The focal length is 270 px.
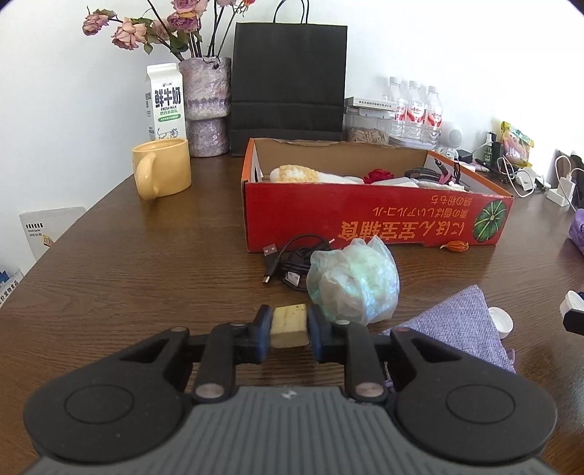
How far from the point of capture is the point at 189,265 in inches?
9.56

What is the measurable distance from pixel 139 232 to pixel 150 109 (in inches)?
13.41

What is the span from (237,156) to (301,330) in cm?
55.0

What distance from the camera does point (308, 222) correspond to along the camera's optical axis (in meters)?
0.24

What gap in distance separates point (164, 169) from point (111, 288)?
22.0 centimetres

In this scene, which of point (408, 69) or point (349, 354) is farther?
point (408, 69)

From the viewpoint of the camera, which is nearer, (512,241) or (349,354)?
(349,354)

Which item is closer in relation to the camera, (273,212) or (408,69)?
(273,212)

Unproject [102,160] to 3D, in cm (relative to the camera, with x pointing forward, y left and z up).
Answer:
(66.8, 57.9, 25.9)

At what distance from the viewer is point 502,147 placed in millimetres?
664

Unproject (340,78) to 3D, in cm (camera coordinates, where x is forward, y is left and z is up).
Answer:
(51.9, -11.2, 36.9)

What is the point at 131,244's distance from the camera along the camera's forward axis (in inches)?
10.56

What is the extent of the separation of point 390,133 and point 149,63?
2.242 ft

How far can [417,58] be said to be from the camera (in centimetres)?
58.1

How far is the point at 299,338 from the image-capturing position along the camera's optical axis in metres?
0.12

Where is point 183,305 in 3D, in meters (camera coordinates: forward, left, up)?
(0.198, 0.083, -0.048)

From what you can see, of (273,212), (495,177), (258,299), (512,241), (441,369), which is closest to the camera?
(441,369)

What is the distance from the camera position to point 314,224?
246mm

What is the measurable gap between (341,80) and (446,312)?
54.8cm

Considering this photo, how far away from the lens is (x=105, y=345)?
0.506ft

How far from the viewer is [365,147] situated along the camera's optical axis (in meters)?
0.43

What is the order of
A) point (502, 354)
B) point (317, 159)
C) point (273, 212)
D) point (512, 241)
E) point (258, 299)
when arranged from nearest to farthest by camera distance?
point (502, 354) < point (258, 299) < point (273, 212) < point (512, 241) < point (317, 159)

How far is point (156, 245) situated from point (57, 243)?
16.5 centimetres
